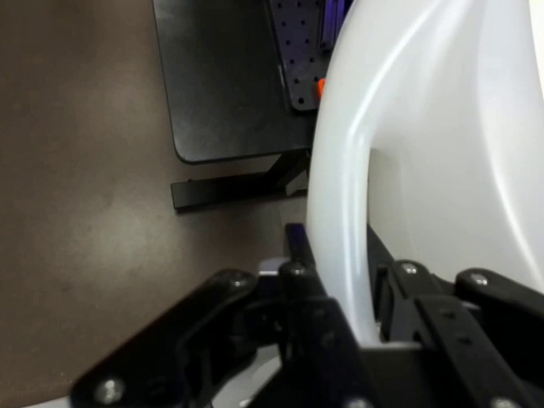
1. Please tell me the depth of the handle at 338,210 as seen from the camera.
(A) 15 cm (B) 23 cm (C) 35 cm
(A)
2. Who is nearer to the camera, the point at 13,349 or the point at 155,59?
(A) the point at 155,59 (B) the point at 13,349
(B)
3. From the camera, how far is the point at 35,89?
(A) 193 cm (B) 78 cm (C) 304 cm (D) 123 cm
(D)
